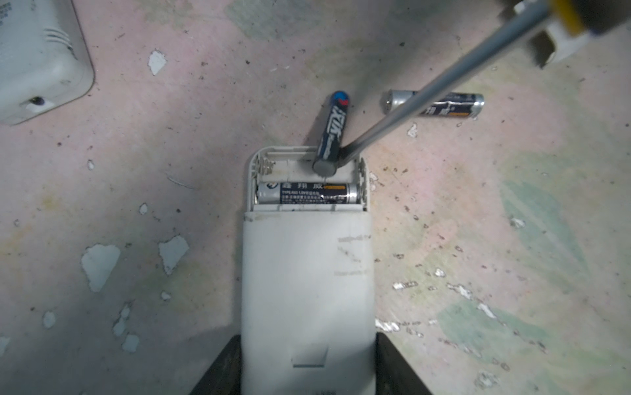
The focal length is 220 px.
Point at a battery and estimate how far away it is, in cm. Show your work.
Position in the image: (272, 192)
Opposite edges: (256, 192), (357, 192)
Size in pixels = 357 − 256 = 101 px
Physical size ≈ 4.3 cm
Depth = focal length × physical size / size in pixels = 220 × 4.3 / 101 = 9.4 cm
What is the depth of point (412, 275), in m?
0.10
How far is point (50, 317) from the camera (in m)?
0.10
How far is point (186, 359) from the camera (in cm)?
10.0
